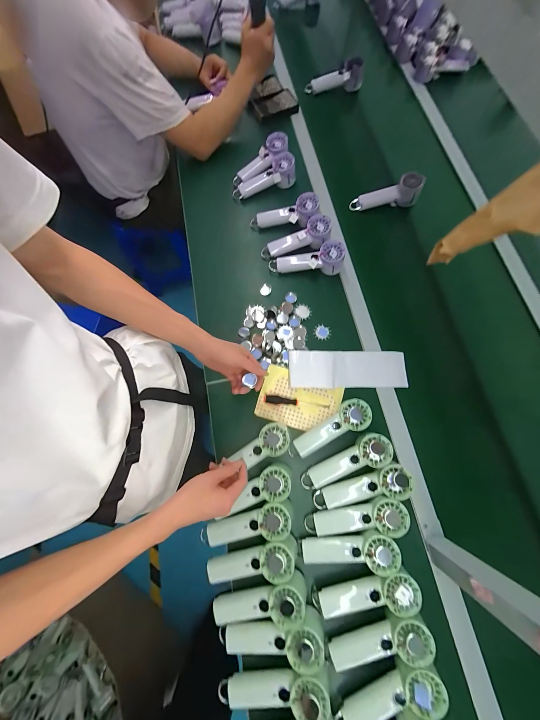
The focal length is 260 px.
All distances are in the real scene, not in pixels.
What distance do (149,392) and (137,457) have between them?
9.3 centimetres

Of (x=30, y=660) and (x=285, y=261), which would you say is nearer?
(x=285, y=261)

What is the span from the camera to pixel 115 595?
103.0cm

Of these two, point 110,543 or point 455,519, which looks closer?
point 110,543

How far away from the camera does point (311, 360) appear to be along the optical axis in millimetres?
629

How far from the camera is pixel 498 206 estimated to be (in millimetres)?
172

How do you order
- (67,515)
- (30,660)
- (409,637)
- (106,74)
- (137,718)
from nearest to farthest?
(67,515)
(409,637)
(106,74)
(137,718)
(30,660)

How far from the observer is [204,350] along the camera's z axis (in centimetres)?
45.5

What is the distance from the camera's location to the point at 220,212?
0.812 metres

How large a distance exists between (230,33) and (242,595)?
1.979 meters

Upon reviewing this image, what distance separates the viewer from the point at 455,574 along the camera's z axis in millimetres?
438

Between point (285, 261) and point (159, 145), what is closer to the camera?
point (285, 261)

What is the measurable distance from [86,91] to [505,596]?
132.6 cm

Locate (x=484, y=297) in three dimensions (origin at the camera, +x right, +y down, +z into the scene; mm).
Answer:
(682, -198, 812)

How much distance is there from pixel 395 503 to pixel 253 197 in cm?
87.9

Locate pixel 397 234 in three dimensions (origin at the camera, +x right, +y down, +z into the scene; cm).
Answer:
(41.3, -40.7, 82.7)

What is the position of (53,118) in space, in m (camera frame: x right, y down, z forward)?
(-0.624, -0.698, 0.737)

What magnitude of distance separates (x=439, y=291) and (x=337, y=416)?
2.205 ft

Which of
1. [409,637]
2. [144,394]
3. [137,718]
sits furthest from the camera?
[137,718]

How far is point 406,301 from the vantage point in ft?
3.245

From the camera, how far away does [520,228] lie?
0.173m

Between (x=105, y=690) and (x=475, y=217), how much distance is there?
5.342ft

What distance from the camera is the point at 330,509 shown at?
0.526 metres
